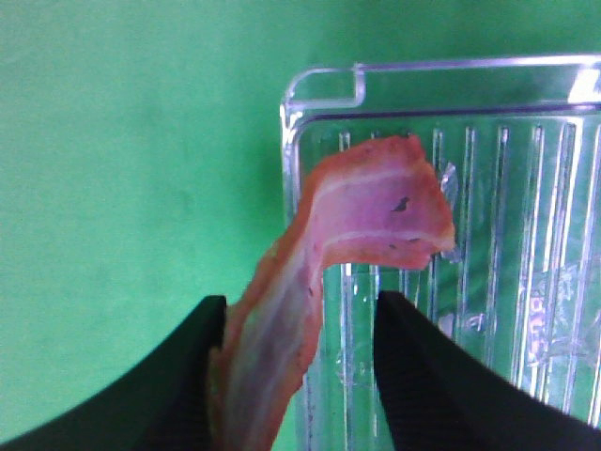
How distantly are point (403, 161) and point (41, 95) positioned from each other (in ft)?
0.440

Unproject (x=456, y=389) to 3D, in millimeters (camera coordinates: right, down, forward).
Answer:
(25, 30, 75)

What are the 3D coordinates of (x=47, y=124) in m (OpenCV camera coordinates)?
(-0.094, -0.030, 0.175)

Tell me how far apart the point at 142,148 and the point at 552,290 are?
164 mm

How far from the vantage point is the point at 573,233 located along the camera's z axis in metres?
0.171

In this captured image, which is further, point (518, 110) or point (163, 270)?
point (163, 270)

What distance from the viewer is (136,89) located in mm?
169

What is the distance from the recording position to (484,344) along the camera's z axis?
0.606 ft

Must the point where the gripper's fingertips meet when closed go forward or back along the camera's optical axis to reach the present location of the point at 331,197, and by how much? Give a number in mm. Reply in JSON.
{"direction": "forward", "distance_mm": 43}

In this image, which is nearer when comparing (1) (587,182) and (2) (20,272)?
(1) (587,182)

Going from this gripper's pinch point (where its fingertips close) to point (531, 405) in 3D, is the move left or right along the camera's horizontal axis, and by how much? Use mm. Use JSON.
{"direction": "right", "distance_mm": 35}

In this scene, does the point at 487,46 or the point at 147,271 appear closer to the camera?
the point at 487,46

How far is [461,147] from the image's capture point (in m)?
0.166

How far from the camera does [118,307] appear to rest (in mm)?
193

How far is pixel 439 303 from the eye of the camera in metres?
0.182

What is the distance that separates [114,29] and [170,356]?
0.126 meters

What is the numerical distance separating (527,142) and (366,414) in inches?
4.95

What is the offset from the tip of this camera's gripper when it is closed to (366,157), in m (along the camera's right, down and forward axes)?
(0.024, -0.048, 0.041)

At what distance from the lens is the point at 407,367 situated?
0.101 m

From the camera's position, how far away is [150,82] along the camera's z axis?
0.552 feet

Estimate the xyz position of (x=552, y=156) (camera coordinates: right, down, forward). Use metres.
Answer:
(0.089, -0.017, 0.164)

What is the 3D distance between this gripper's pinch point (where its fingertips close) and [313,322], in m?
0.011

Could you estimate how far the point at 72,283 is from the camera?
0.629 ft

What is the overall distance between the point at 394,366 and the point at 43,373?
168 mm

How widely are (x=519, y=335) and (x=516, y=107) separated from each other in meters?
0.088
